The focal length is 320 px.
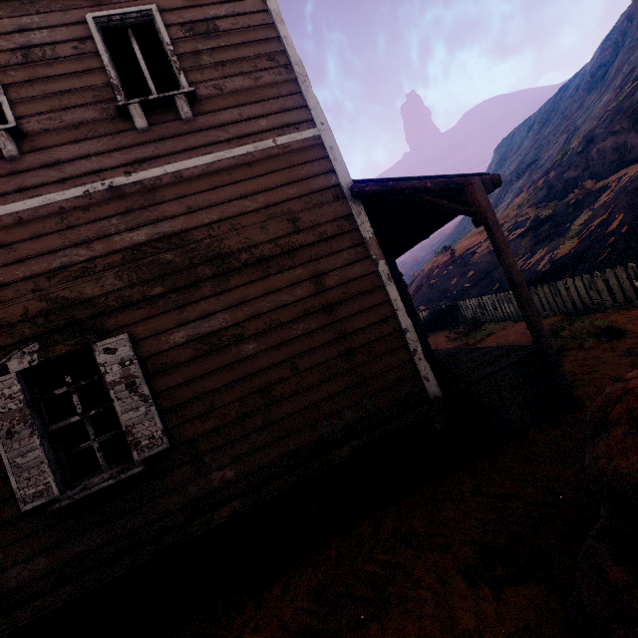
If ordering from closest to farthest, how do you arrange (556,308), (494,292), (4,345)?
(4,345) → (556,308) → (494,292)

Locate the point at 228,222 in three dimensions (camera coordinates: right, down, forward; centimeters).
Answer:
(-115, -122, 405)

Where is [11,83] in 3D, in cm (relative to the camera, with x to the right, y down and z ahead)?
(-361, -276, 374)

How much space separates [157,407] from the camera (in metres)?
3.63

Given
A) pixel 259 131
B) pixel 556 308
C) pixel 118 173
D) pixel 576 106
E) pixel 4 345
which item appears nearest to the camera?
pixel 4 345

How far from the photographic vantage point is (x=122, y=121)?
3.94m

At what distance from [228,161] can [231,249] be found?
1.18m

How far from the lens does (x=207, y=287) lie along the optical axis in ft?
12.8

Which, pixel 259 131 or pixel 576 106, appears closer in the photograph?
pixel 259 131

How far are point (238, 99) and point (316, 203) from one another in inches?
68.0

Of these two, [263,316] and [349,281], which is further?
[349,281]

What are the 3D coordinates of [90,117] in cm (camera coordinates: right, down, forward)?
(-277, -244, 386)

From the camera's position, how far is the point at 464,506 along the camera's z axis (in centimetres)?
349

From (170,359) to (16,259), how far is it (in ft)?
6.51

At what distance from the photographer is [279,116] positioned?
436 cm

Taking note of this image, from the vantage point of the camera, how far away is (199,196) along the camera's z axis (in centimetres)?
402

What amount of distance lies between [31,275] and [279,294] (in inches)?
108

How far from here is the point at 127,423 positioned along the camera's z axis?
3.50 meters

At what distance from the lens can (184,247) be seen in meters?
3.91

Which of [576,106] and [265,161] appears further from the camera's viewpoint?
[576,106]

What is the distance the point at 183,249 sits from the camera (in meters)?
3.89

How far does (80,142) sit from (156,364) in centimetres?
282

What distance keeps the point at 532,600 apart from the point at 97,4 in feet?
25.1
